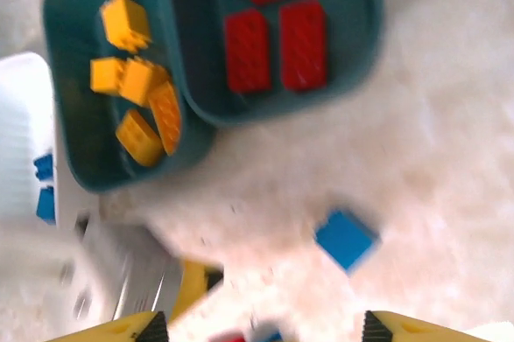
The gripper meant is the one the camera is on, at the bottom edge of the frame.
Query: Estimate the distance between the fingertips and the dark teal plastic tub at column 101, row 164. Give it in millimeters. Just the number.
Result: 349
Query: Estimate the distance between the fingertips and the red lego at column 301, row 18. Give it in millimeters. Just the number.
Result: 260
